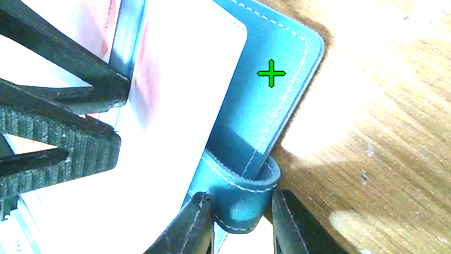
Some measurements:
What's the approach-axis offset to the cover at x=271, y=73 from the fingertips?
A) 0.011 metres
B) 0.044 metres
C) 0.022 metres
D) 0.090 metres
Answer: A)
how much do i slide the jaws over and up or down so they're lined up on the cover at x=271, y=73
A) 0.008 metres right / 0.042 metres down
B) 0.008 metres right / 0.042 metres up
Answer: B)
